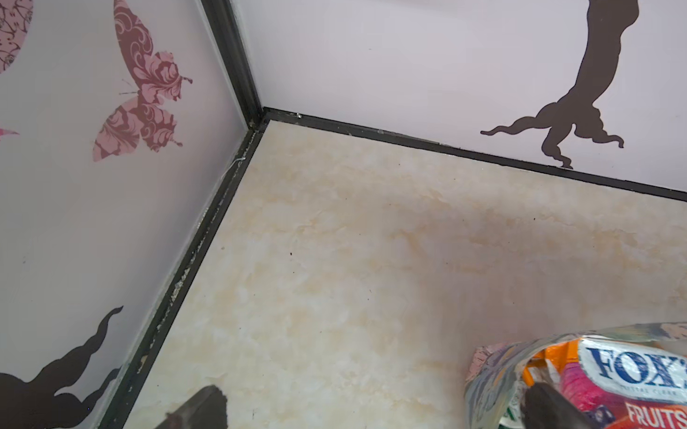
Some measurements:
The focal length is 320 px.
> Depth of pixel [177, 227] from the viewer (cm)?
54.3 centimeters
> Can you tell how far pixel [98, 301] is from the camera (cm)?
42.8 centimeters
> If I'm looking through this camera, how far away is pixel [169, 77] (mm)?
473 millimeters
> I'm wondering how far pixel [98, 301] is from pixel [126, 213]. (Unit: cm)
10.9 centimeters
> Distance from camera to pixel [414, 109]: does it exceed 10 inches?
Yep
